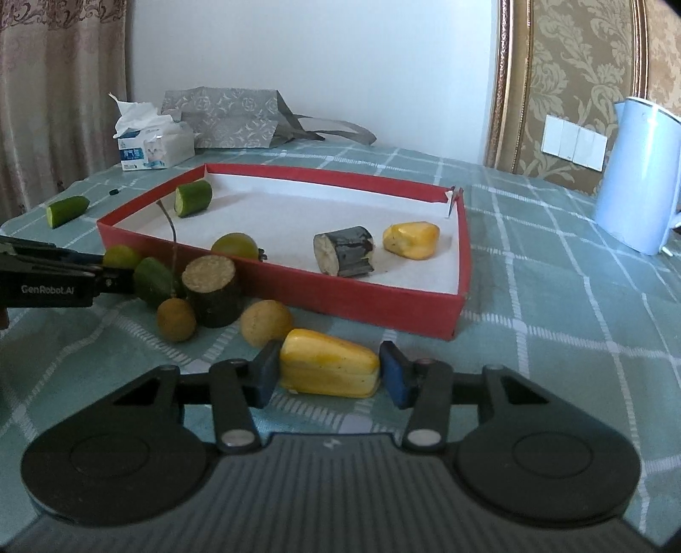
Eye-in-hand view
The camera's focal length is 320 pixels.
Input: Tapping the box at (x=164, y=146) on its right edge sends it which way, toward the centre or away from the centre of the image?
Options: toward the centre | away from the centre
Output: away from the centre
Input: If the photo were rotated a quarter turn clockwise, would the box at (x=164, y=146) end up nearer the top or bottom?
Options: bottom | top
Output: top
